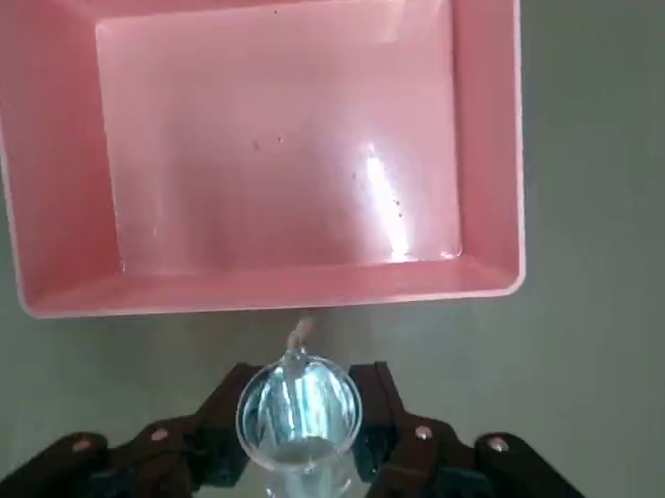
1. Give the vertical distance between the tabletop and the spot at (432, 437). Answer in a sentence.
The spot at (432, 437) is 0.253 m above the tabletop.
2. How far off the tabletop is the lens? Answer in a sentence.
The lens's height over the tabletop is 0.348 m.
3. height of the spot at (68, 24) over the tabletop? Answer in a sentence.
Measured up from the tabletop, the spot at (68, 24) is at 0.031 m.
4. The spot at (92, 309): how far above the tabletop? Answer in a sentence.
The spot at (92, 309) is 0.101 m above the tabletop.
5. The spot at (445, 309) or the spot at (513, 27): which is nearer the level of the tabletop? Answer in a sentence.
Of the spot at (445, 309) and the spot at (513, 27), the spot at (445, 309) is lower.
